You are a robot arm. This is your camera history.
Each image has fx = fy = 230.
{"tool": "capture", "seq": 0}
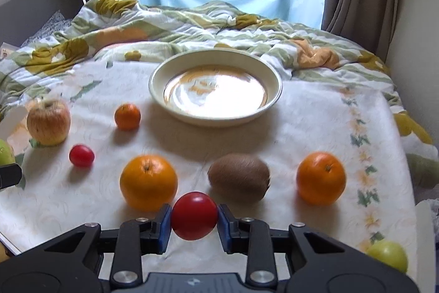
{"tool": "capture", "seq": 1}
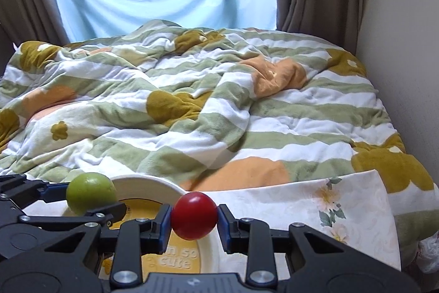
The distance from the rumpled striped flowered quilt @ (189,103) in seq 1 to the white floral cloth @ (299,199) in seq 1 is 0.436 metres.
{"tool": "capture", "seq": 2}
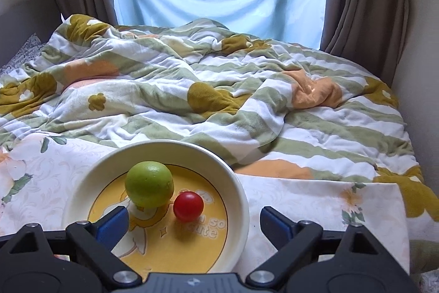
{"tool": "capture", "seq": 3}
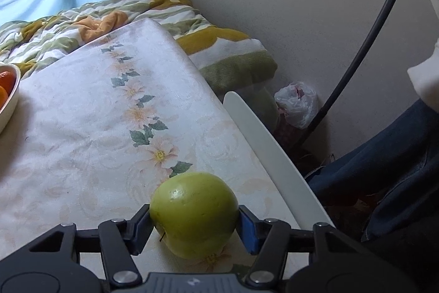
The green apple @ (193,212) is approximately 0.043 metres in width.
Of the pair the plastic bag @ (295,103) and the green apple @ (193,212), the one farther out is the plastic bag.
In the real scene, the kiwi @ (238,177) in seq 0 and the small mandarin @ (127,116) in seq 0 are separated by 0.168 metres, point to point.
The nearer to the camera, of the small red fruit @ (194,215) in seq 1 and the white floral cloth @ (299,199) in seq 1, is the small red fruit.
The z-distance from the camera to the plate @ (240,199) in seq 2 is 0.223 metres.
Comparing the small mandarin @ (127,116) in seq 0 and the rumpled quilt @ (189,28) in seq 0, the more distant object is the rumpled quilt.
